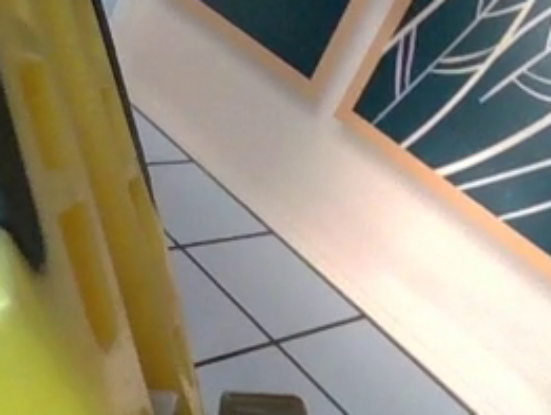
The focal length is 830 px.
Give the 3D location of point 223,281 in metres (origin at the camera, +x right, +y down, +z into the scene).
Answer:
(-0.035, 0.050, 0.564)

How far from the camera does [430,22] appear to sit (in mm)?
572

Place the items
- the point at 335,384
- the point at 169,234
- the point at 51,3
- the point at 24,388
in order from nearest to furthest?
the point at 24,388 → the point at 51,3 → the point at 335,384 → the point at 169,234

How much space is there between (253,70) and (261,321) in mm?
212

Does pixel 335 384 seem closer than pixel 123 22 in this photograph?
Yes

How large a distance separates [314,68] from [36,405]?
1.949 ft

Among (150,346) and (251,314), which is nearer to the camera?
(150,346)

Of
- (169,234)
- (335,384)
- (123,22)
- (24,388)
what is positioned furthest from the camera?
(123,22)

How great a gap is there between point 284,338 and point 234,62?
240 millimetres

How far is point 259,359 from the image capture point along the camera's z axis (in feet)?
1.664

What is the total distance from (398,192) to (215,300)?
0.480 ft

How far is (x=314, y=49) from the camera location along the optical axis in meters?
0.625

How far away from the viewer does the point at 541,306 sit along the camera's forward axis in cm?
53.5

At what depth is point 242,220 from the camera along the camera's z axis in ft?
2.128

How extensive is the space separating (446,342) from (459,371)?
0.021m

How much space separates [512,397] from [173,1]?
40.4cm

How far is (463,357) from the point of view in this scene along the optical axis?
22.28 inches

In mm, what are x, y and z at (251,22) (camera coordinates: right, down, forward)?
(-21, -140, 659)

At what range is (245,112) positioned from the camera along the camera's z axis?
0.668m

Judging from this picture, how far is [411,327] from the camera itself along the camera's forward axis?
0.588 metres

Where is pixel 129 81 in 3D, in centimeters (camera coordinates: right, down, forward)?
(-13.1, -11.3, 74.6)

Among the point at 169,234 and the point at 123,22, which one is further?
the point at 123,22

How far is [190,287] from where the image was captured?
540 millimetres
